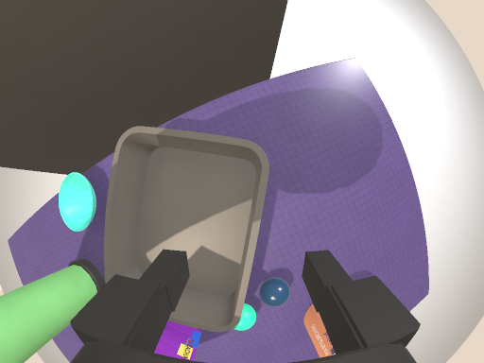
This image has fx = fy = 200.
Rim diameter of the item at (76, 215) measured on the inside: 3.3 in
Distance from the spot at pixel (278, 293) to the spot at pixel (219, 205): 5.1 in
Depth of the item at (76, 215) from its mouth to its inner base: 1.3 in
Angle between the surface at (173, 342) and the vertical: 0 degrees
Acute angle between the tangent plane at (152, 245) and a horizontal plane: 0 degrees
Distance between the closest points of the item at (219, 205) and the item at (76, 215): 2.3 in
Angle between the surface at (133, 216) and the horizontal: 90 degrees
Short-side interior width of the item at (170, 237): 5.7 in
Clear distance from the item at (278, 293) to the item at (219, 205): 0.9 in
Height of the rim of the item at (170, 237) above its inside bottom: 2.7 in
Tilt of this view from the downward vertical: 3 degrees
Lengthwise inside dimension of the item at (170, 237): 7.3 in
